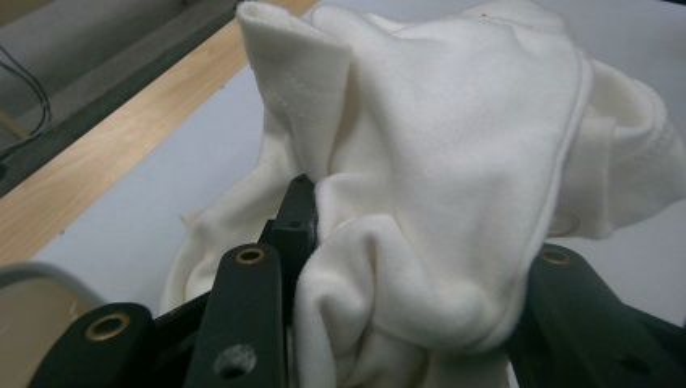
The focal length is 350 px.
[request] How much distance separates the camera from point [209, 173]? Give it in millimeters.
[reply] 321 mm.
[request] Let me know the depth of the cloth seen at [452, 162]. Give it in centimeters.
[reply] 6.2 cm.
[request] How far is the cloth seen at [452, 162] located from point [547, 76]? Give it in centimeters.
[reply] 2.9 cm.
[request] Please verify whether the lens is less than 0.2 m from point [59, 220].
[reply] No.
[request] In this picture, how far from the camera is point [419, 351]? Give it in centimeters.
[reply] 7.1 cm.
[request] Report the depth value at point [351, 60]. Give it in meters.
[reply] 0.075 m.
